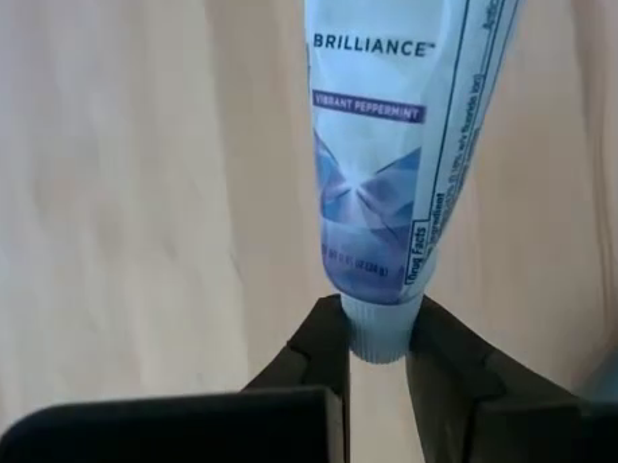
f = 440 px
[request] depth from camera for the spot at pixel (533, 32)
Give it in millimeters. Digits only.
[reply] 175
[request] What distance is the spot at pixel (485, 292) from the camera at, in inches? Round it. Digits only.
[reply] 8
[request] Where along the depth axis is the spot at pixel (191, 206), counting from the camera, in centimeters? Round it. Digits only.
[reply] 27
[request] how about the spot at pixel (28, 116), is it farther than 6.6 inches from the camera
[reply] Yes
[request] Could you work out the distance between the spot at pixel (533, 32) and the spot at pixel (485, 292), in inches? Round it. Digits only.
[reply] 4
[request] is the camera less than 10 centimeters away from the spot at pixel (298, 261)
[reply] No
